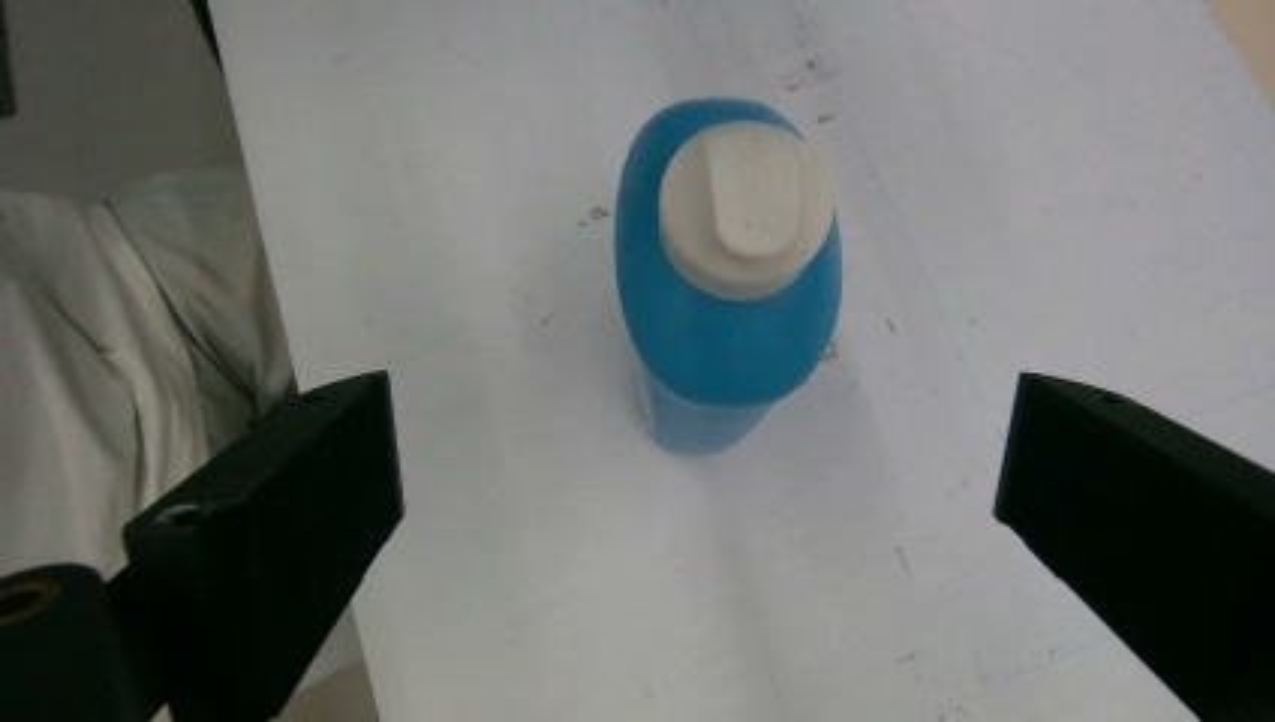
Does the white cap at (x=747, y=191) have a width larger than 6 cm?
(A) No
(B) Yes
(A) No
I'd like the distance from the camera to the white cap at (x=747, y=191).
(A) 11 cm
(B) 5 cm
(A) 11 cm
